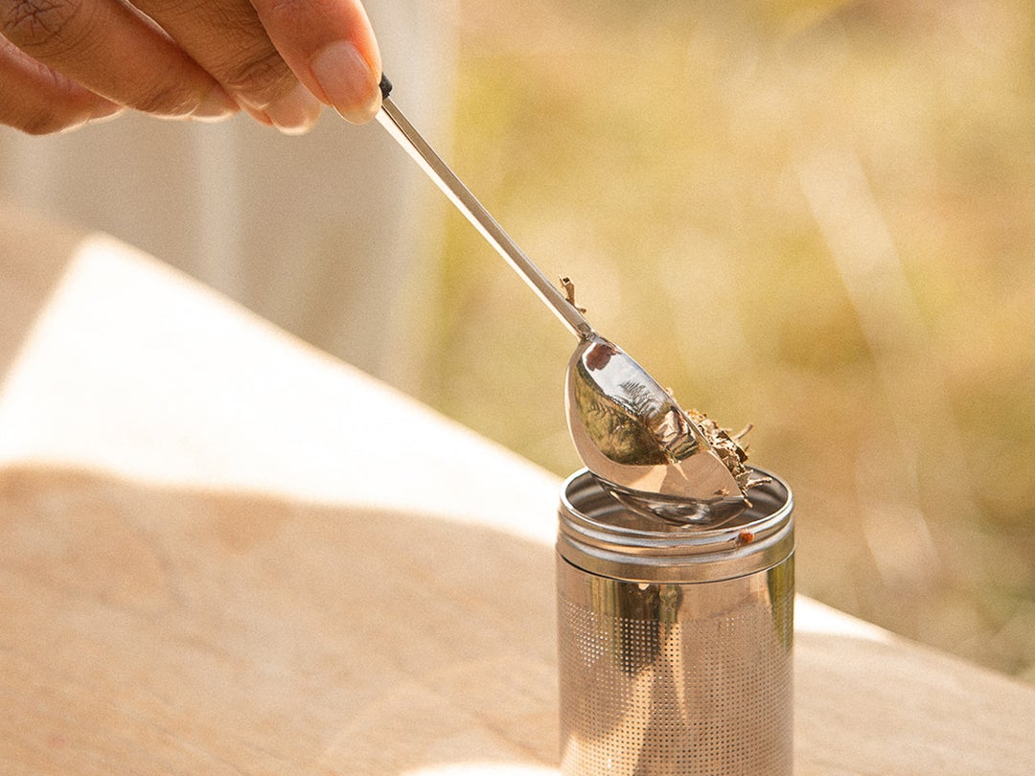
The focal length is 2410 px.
Seen from the camera, the metal tea scoop lies at a depth of 44.7cm.
The camera sees the cylindrical metal container at a depth of 44.8cm.
The z-distance from the camera to the long spoon handle is 45.8cm.
The long spoon handle at (478, 214) lies at a distance from the cylindrical metal container at (677, 666) of about 9.4cm.
